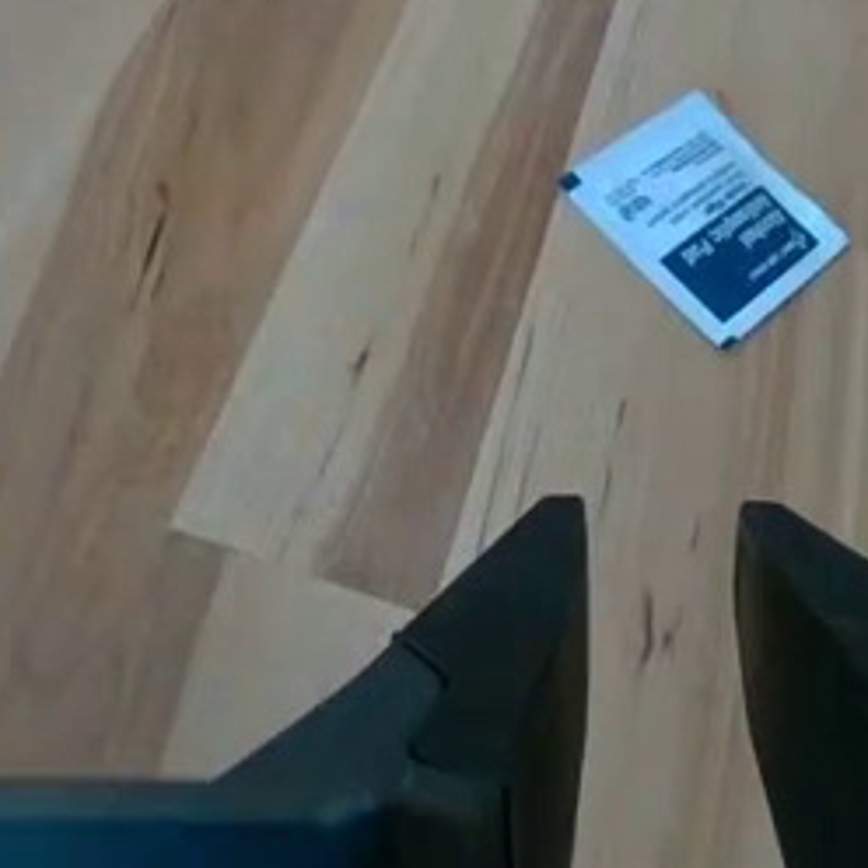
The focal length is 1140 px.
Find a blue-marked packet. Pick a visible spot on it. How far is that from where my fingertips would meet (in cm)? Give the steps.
Where the fingertips would meet: at (683, 561), depth: about 11.0 cm
Blue-marked packet: at (684, 197), depth: about 24.8 cm
Forward = object depth - fingertip depth = 24.8 - 11.0 = 13.8 cm
Right of the fingertips: about 1.3 cm
Down from the fingertips: about -5.5 cm
Straight-line distance = sqrt(forward^2 + right^2 + down^2) = sqrt(13.8^2 + 1.3^2 + (-5.5)^2) = 14.9 cm
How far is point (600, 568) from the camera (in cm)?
20.0
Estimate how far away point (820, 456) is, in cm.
22.7
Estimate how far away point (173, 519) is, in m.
0.180
